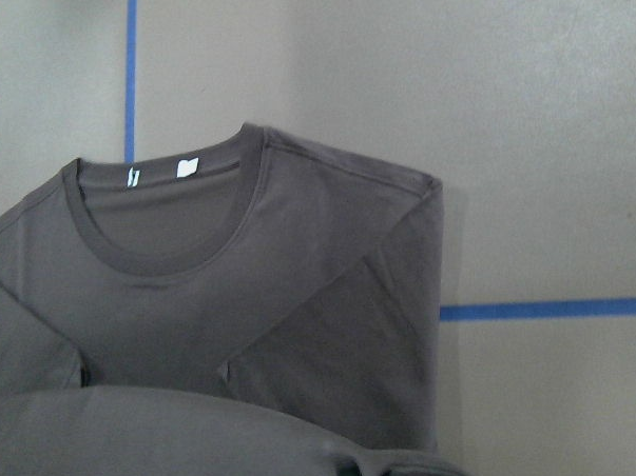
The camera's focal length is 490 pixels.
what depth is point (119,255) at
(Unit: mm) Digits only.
408
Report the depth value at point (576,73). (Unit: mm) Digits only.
303
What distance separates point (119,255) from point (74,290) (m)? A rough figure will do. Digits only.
0.05
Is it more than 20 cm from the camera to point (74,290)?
yep
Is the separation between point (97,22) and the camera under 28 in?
yep
